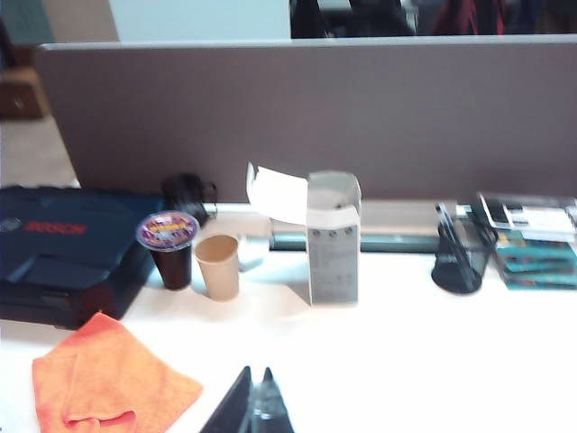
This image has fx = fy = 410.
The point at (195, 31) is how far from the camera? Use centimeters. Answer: Estimated at 199.7 cm.
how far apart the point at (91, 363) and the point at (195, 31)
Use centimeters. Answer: Roughly 180.8 cm.
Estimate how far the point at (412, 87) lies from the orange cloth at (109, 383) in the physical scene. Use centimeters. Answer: 66.1 cm or so.
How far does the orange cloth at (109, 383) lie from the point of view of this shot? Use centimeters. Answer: About 55.7 cm from the camera.
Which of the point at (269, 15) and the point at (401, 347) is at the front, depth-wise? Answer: The point at (401, 347) is closer.
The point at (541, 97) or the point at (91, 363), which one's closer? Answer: Looks like the point at (91, 363).
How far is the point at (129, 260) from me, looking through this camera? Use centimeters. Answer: Estimated at 67.4 cm.
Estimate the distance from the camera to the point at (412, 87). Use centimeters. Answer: Its depth is about 71.8 cm.
